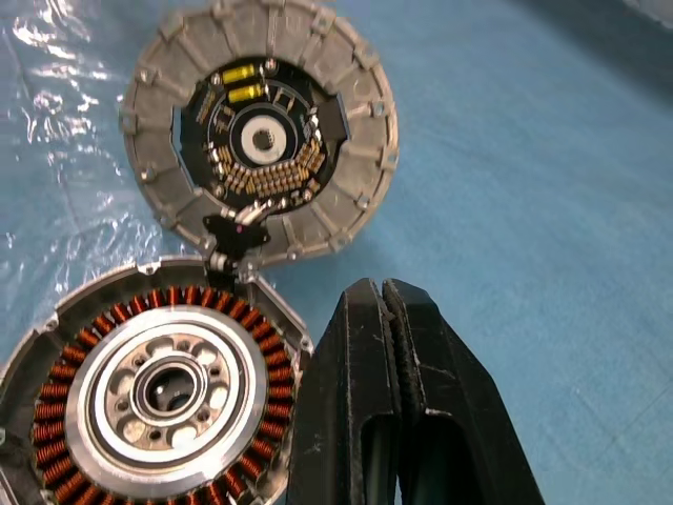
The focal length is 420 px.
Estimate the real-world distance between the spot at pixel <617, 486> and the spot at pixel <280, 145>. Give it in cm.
18
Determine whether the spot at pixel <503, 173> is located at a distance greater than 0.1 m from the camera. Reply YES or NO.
YES
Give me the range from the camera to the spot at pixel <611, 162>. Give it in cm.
29
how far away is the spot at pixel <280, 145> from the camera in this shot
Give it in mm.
148
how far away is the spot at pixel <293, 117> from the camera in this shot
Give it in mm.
147
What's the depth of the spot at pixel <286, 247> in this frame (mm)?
154
